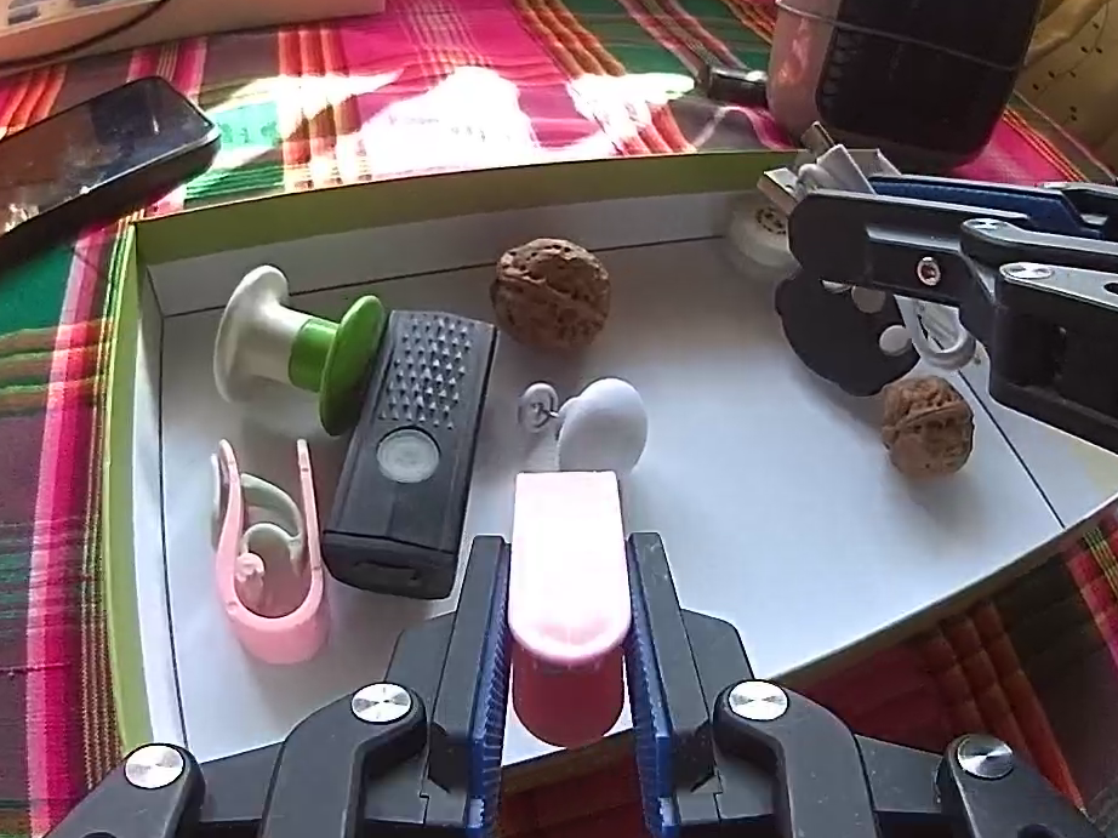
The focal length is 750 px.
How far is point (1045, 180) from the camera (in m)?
0.351
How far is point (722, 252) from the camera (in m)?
0.241
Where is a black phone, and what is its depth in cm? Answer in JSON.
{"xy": [135, 142], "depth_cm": 23.1}
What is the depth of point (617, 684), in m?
0.099
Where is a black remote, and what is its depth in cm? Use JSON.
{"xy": [391, 536], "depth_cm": 13.7}
